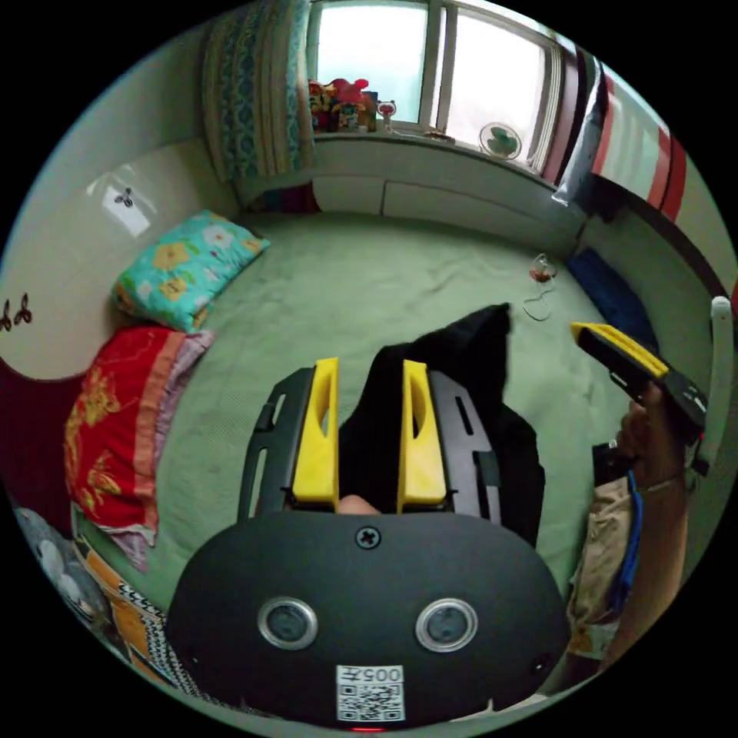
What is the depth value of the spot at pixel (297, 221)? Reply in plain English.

Looks like 1223mm.

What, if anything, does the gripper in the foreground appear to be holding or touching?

It appears to be touching black fabric.

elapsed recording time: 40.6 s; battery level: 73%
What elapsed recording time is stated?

40.6 s

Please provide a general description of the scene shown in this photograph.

The photograph shows a bedroom through a fisheye lens, with a bed covered by a green sheet and pillows along its left side. A window with a patterned curtain and several small items on its sill is at the far end. Black grippers with yellow jaws are visible in the foreground and at the right, along with dark fabric and folded clothing on the bed.

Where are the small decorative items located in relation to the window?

The small decorative items are on the sill in front of the window.

